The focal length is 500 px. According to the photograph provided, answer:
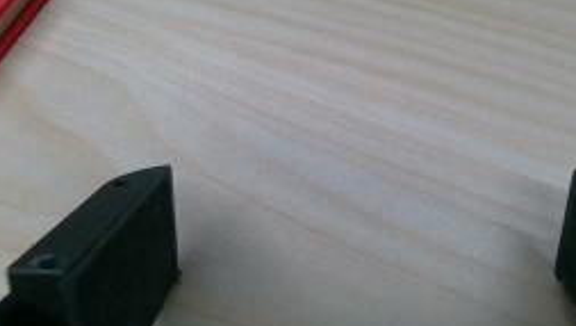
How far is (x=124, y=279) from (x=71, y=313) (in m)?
0.012

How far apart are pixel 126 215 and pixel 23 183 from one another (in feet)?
0.187

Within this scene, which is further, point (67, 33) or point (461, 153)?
point (67, 33)

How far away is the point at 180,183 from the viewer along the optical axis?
113 mm

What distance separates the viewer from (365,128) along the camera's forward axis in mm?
118

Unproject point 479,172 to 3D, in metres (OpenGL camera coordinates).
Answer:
(0.044, -0.002, -0.111)

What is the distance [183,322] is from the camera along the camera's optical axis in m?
0.098

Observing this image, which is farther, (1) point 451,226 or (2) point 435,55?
(2) point 435,55

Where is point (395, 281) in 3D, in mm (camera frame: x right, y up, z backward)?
(22, -24, -100)

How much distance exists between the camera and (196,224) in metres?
0.108

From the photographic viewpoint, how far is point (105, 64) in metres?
0.132

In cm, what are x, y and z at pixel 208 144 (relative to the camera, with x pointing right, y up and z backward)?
(-1.9, 0.4, -11.8)

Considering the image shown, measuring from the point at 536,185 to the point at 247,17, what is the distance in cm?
8.6

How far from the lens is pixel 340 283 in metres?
0.100

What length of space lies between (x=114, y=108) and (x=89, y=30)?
0.029 meters

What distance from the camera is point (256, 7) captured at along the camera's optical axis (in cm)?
13.9

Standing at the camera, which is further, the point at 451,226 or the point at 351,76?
the point at 351,76

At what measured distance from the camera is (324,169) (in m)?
0.113

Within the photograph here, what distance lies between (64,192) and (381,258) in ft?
0.234

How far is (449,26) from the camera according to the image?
5.21 inches
